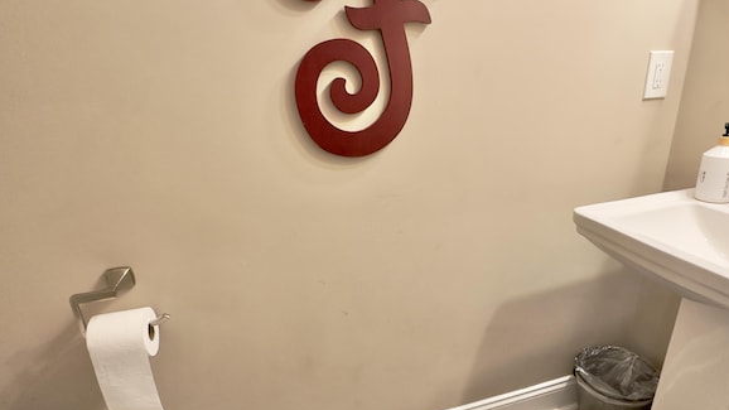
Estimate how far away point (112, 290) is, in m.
0.871
